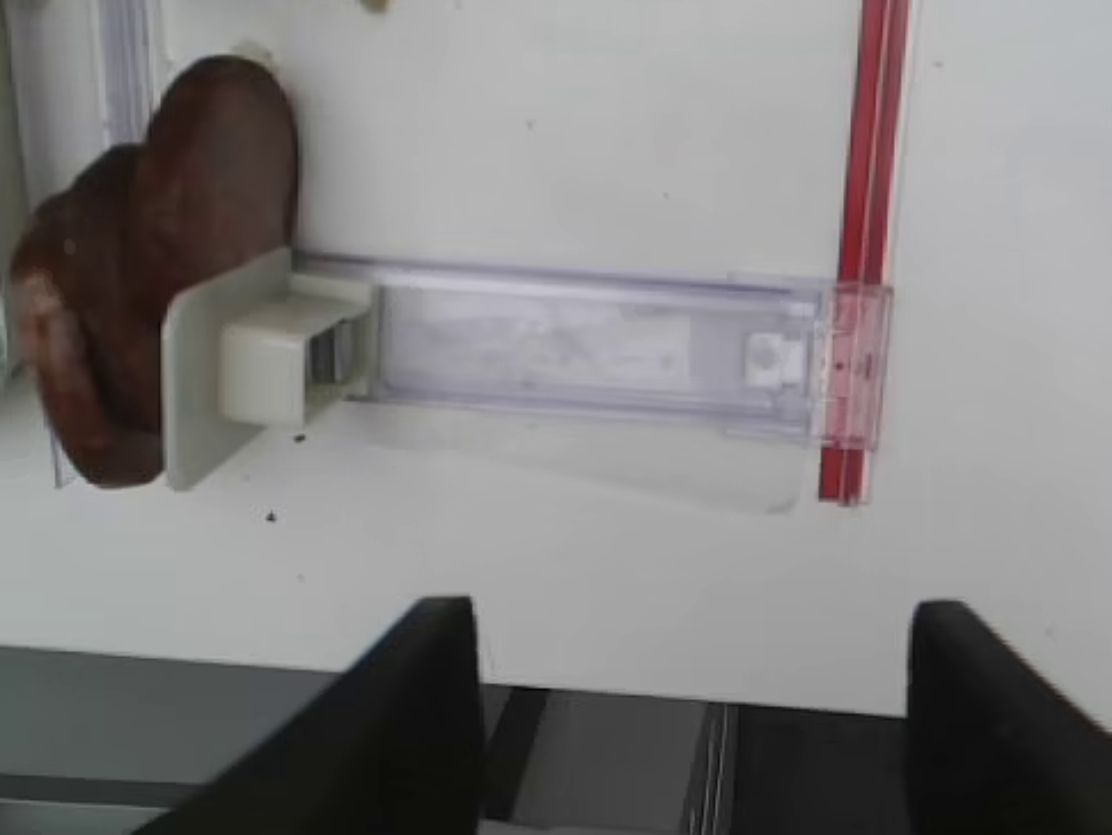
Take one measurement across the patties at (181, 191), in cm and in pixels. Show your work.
Real size: about 7.9 cm
Endpoints: (48, 424), (256, 62)
Apparent size = sqrt((256 - 48)^2 + (424 - 62)^2) = 418 px
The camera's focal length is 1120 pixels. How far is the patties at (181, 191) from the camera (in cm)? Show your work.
Depth = focal length * real size / apparent size = 1120 * 7.9 / 418 = 21.2 cm
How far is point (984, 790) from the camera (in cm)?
9.3
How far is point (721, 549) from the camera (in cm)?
27.1
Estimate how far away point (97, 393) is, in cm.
20.8
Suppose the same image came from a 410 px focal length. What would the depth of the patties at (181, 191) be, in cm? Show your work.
Depth = focal length * real size / apparent size = 410 * 7.9 / 418 = 7.7 cm
